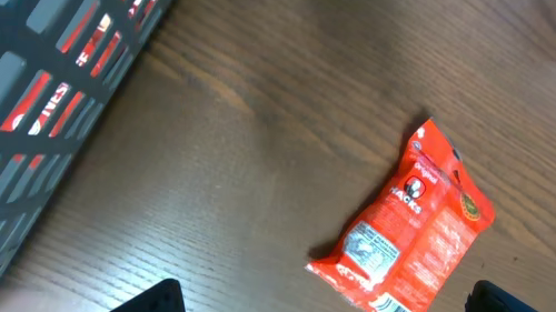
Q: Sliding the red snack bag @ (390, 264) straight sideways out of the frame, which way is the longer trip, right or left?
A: left
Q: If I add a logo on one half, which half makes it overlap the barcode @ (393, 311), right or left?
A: right
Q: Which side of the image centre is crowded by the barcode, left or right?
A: right
